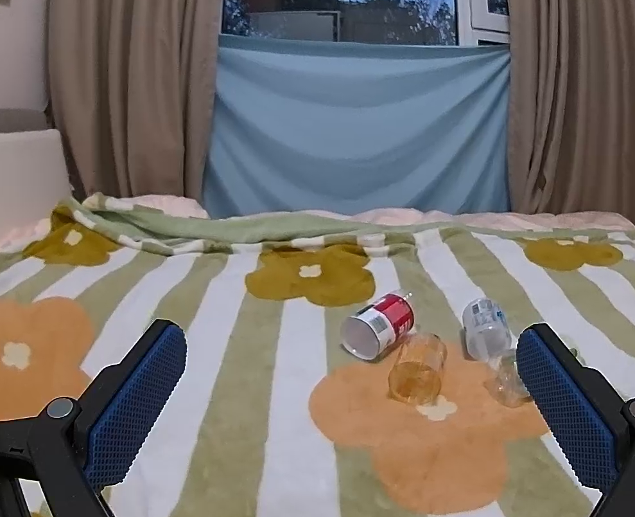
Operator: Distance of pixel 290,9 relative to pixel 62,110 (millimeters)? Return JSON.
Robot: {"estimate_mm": 889}
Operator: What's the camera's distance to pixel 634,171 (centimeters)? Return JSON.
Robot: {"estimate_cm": 96.9}
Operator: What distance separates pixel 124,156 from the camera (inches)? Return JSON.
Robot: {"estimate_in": 47.9}
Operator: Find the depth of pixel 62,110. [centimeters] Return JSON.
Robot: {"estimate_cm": 109.1}
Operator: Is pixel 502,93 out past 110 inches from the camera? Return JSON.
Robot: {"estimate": false}
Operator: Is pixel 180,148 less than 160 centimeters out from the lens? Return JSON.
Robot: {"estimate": true}
